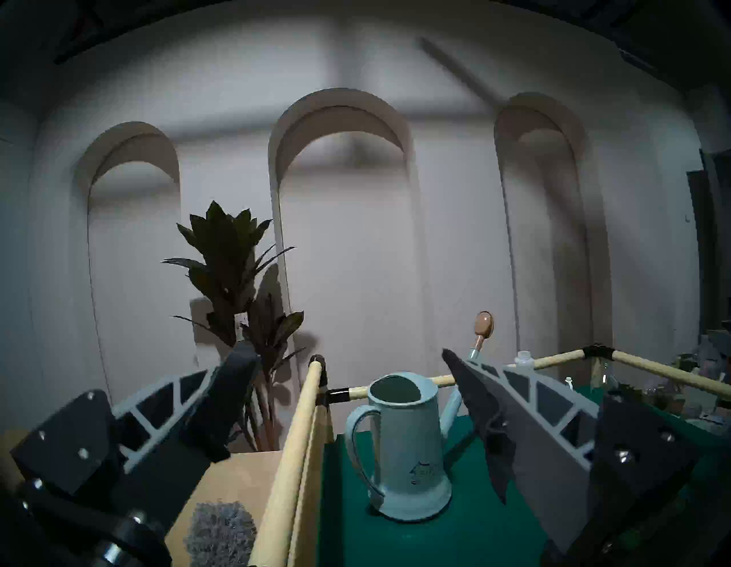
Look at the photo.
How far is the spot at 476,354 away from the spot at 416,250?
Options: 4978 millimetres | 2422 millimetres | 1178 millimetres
1178 millimetres
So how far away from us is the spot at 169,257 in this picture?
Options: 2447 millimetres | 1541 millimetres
1541 millimetres
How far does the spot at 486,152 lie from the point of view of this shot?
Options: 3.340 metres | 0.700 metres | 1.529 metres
1.529 metres
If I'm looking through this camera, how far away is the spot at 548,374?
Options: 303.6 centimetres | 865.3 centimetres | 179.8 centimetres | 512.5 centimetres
179.8 centimetres
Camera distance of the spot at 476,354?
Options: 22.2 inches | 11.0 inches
22.2 inches
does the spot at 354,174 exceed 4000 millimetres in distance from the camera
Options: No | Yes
No
